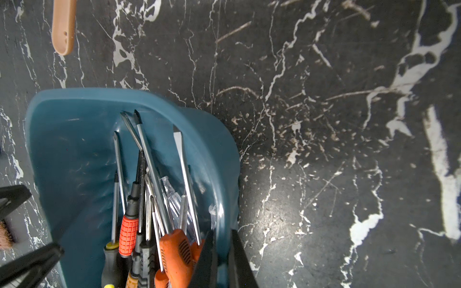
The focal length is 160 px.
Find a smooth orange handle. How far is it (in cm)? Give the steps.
Pixel: (175, 249)
Edges: (162, 262), (191, 256)
Size in pixels = √((191 − 162)² + (262 − 256)²) = 30 px
Physical size ≈ 2.1 cm
Depth = focal length × physical size ÷ size in pixels = 160 × 2.1 ÷ 30 = 11.2 cm
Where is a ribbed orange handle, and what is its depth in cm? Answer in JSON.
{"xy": [128, 229], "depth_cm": 15.0}
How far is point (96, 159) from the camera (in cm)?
16.2
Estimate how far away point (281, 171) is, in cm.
12.9
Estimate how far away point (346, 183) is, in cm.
11.5
